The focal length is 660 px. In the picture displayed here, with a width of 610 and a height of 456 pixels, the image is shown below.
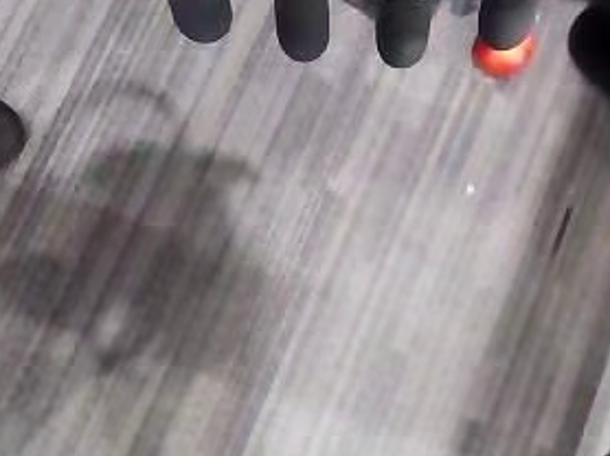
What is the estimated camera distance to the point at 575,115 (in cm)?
75.6

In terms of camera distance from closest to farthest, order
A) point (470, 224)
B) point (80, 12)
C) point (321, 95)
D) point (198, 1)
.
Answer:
point (198, 1) → point (80, 12) → point (321, 95) → point (470, 224)

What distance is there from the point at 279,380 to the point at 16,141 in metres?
0.31

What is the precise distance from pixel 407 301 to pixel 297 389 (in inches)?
5.65

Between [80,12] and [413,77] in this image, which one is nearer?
[80,12]

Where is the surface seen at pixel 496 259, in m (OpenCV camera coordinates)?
(0.216, 0.035, 0.730)

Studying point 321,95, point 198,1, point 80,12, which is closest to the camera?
point 198,1

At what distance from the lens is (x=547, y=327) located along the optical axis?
0.76 m

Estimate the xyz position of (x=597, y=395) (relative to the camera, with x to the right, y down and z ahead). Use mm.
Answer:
(354, 202, 782)

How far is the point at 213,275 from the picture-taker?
0.63 meters

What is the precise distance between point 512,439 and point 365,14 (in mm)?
494

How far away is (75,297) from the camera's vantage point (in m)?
0.59

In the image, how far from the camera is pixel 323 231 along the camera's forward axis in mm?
665

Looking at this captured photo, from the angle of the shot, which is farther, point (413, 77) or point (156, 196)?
point (413, 77)

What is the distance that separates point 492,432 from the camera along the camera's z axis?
737 mm

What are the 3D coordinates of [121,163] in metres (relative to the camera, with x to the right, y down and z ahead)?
(-0.155, -0.057, 0.598)

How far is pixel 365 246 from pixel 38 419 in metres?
0.33

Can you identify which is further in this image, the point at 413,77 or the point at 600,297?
the point at 600,297

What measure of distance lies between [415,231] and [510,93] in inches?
7.62

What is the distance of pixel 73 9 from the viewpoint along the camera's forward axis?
573 mm

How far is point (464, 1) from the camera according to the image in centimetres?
55.9

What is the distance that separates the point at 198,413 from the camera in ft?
2.08

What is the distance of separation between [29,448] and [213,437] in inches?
5.96
